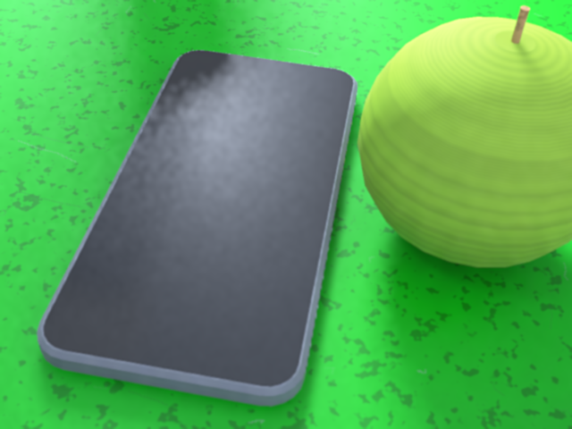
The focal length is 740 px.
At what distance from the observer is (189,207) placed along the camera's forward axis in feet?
0.80

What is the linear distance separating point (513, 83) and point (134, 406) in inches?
5.22

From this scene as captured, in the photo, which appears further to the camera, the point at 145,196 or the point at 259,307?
the point at 145,196

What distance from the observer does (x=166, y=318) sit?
0.21m

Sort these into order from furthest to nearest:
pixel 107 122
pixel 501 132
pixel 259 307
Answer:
1. pixel 107 122
2. pixel 259 307
3. pixel 501 132

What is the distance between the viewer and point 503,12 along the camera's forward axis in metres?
0.36

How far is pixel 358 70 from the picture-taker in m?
0.32

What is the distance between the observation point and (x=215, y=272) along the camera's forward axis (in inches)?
8.85

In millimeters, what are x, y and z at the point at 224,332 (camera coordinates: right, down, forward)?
(-17, 33, 209)

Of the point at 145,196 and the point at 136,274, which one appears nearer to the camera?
the point at 136,274

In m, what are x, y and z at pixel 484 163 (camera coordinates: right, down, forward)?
(0.052, -0.013, 0.195)

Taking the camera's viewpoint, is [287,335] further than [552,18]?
No

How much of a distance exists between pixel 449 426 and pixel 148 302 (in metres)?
0.09

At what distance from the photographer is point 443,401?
0.21 meters

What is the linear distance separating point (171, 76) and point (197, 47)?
1.44 inches

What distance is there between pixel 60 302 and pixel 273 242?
66 millimetres

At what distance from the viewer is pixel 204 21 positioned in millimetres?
344

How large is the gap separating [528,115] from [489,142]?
0.040 feet

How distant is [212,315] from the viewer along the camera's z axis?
213 millimetres

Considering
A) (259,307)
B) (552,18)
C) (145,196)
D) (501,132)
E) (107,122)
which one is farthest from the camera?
(552,18)

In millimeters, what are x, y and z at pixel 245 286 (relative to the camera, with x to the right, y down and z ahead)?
(-12, 21, 221)

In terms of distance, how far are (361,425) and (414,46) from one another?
0.11 meters

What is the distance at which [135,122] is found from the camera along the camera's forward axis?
0.943ft
